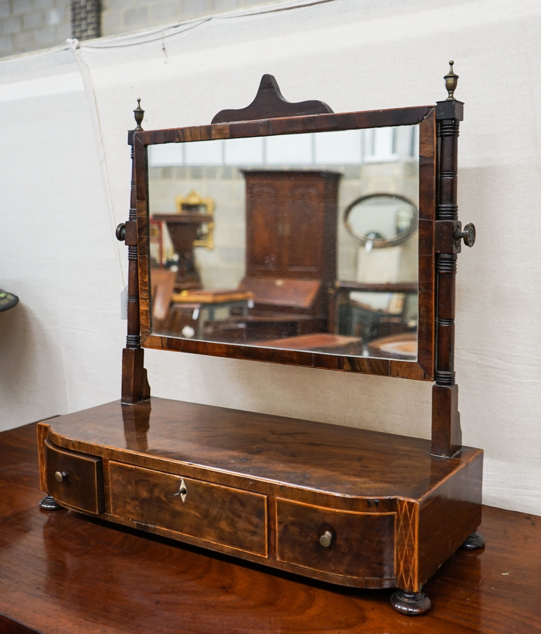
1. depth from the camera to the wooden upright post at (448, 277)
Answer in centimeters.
113 cm
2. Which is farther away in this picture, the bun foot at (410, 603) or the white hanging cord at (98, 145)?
the white hanging cord
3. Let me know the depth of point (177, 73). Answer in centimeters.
148 cm
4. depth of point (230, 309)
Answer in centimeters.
130 cm
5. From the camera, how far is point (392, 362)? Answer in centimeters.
117 cm
